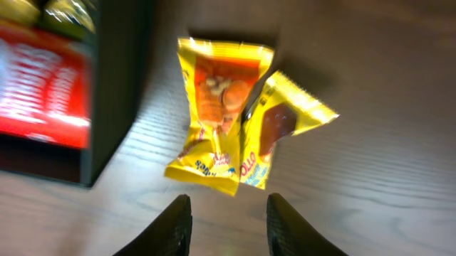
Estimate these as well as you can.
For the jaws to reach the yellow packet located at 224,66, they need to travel 0.1 inches to the left, 1.7 inches up and 3.5 inches forward.
